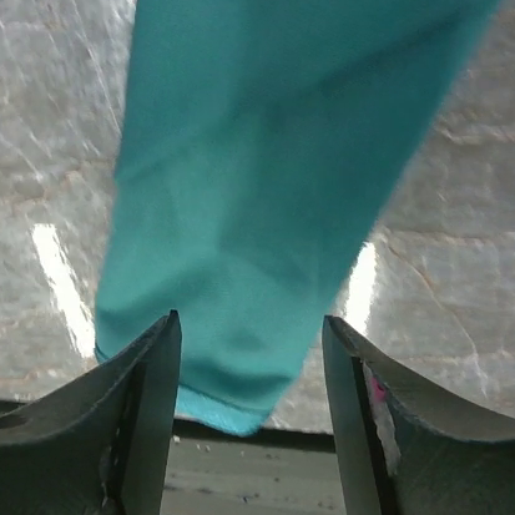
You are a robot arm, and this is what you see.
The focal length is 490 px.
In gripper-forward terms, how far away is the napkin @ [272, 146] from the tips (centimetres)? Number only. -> 3.9
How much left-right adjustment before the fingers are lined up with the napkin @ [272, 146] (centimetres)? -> 0.7 right
